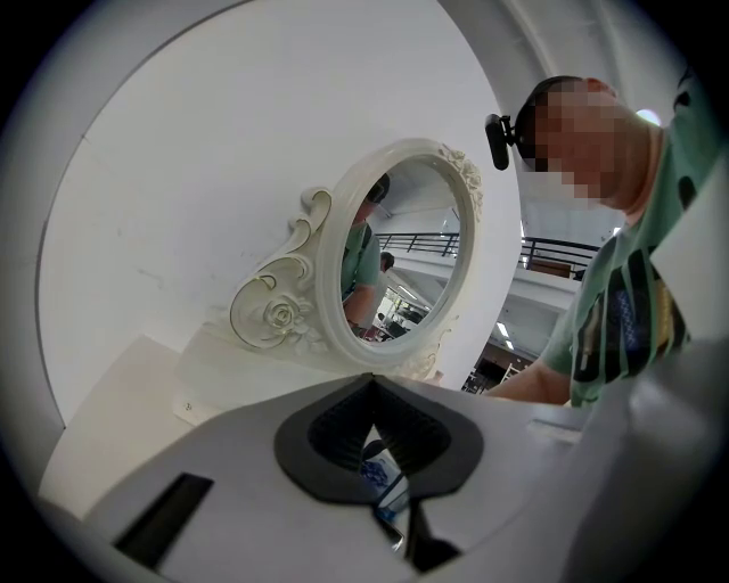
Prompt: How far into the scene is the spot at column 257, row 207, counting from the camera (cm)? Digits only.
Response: 25.1

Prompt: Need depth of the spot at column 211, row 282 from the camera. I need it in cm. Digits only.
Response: 23.8

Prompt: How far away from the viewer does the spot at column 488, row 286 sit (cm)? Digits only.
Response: 77.3

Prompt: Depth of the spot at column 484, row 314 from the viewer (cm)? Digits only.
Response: 85.8

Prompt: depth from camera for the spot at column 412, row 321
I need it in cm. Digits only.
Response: 56.4

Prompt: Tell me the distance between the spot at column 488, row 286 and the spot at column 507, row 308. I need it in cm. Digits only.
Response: 375.1

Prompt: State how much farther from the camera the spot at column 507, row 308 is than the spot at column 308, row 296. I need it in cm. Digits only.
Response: 305.6

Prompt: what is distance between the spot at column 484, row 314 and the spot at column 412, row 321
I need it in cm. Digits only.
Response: 58.9

